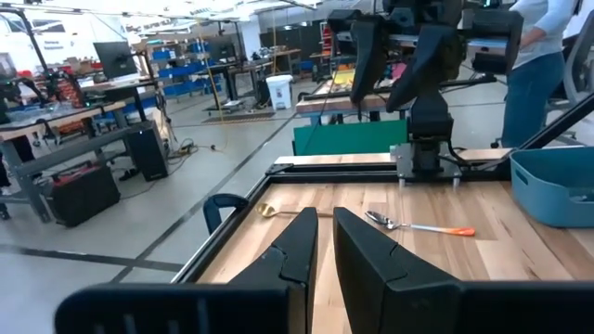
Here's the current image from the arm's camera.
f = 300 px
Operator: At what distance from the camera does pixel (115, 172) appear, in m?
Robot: 3.626
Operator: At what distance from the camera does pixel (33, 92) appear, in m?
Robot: 3.213
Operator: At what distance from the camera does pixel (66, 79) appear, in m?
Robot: 3.363
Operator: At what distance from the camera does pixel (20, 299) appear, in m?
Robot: 1.824
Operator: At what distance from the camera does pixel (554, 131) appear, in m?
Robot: 0.554
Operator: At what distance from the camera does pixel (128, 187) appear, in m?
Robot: 3.276
